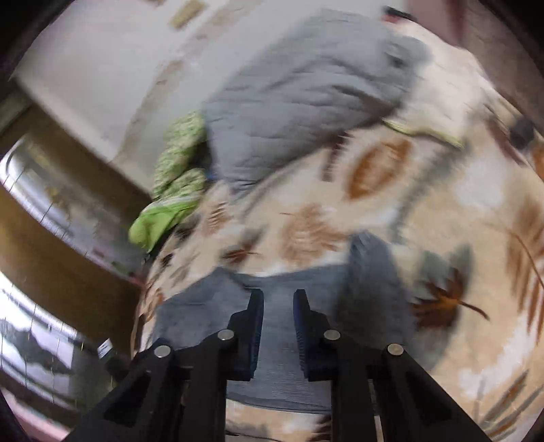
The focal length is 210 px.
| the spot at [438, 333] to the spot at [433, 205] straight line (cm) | 16 |
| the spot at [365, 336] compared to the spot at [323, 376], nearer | spot at [323, 376] |
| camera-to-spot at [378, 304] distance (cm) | 20 |
